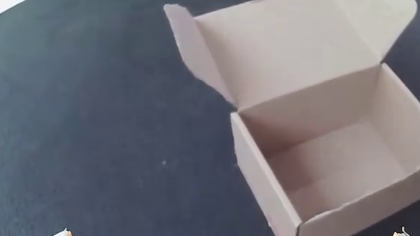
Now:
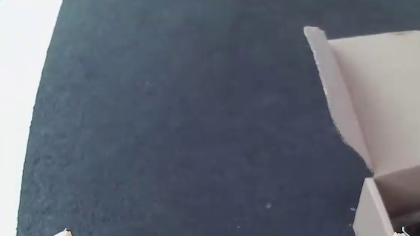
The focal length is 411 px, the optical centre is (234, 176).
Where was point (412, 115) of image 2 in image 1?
[266, 59]
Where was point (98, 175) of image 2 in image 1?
[26, 168]
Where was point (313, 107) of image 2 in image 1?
[195, 79]
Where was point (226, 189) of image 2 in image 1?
[128, 156]
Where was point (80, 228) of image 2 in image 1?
[17, 213]
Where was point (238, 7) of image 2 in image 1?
[128, 10]
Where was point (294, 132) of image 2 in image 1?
[180, 101]
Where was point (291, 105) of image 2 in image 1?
[176, 80]
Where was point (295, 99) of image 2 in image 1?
[179, 75]
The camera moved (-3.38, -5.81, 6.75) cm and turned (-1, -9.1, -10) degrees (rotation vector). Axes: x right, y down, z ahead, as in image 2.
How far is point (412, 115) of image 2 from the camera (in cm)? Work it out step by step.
Match in image 1: (266, 59)
Lens distortion: too large to triangulate
Estimated depth: about 30.2 cm
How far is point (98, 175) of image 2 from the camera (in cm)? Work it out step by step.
Match in image 1: (26, 168)
Lens distortion: too large to triangulate
Estimated depth: about 43.2 cm
